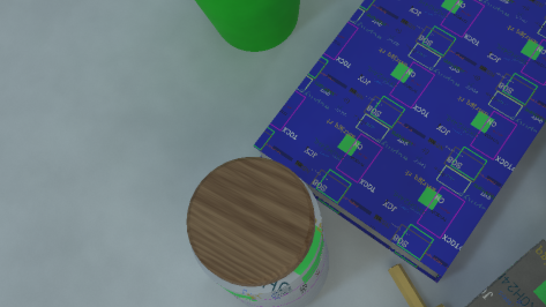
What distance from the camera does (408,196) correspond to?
0.459m

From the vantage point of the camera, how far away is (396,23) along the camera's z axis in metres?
0.492

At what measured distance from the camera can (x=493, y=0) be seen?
490 millimetres

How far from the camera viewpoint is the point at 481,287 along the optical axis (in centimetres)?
46.8

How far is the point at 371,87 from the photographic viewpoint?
481 mm

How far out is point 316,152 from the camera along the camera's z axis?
0.472 meters
